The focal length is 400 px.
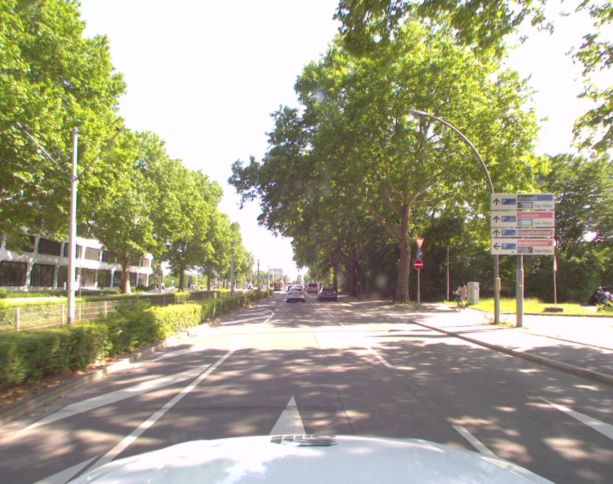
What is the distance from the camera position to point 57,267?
57.0 m

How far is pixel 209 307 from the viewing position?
56.5 ft

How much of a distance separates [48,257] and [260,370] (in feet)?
195

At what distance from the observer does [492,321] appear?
1549 centimetres

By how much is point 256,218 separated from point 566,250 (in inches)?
1140

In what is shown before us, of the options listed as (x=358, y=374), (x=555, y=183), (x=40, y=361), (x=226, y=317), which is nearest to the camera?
(x=40, y=361)

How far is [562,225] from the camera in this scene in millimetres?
40236

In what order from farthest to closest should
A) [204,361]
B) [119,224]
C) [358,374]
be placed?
[119,224] > [204,361] > [358,374]

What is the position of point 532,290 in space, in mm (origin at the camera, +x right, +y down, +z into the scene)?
(18111, 3892, 32396)

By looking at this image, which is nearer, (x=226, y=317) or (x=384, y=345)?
(x=384, y=345)

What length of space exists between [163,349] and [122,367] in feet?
7.68

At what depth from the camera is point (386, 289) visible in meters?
50.0

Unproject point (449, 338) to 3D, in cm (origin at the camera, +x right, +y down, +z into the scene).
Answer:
(438, 293, 1215)

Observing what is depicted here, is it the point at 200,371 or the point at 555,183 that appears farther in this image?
the point at 555,183

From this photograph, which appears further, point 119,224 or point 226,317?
point 119,224

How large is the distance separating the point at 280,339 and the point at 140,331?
3.81m

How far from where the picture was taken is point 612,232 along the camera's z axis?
3701cm

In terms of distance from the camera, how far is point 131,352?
868 cm

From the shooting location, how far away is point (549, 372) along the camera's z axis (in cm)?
732

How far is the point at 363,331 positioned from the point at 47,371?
9.95 metres

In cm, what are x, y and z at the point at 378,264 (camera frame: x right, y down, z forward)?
(865, 277, 4861)

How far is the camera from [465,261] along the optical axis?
106 feet

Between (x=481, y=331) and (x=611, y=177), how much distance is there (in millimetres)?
32405
